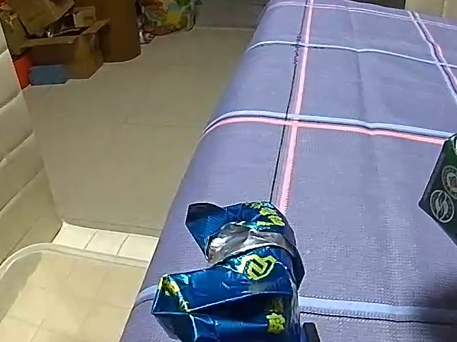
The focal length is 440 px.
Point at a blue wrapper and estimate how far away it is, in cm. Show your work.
Position in the image: (235, 313)
Edges: (158, 321), (300, 327)
Size in the image = sqrt((300 - 158)**2 + (327 - 321)**2) = 142 px
Actual size ~ 3.4 cm
Distance = focal length * actual size / size in the image = 440 * 3.4 / 142 = 10.5 cm
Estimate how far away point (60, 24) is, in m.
1.907
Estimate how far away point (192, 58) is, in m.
2.203
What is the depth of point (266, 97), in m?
0.355
